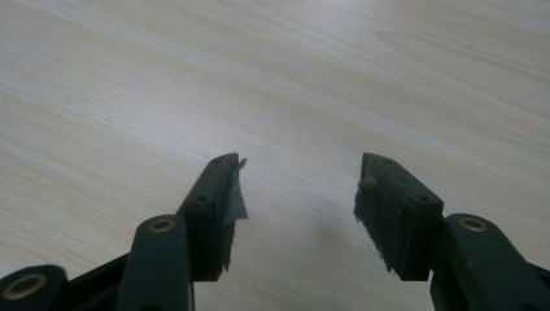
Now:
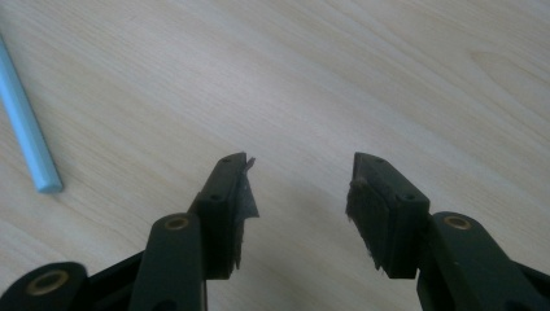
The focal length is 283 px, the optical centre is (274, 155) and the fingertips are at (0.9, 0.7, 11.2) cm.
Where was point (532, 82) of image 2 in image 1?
[438, 49]
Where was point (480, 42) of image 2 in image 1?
[384, 22]
